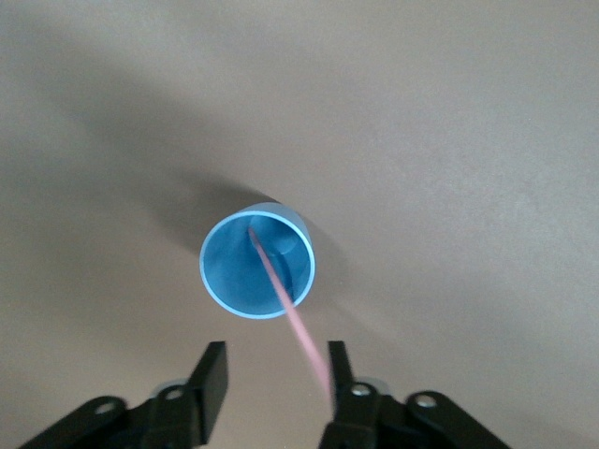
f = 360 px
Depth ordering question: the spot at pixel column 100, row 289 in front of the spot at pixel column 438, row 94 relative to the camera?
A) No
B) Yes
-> A
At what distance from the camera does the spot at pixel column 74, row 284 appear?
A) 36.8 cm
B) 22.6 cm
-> A
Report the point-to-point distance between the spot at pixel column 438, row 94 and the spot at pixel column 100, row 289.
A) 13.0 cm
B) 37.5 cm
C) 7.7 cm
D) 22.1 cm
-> B
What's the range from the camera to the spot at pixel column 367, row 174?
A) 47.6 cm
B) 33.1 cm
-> B
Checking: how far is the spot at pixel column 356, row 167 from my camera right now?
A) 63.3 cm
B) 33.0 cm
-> B
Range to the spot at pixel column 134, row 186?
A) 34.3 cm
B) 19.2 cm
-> A
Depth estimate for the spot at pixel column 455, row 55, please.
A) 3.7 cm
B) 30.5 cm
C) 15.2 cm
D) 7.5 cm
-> B
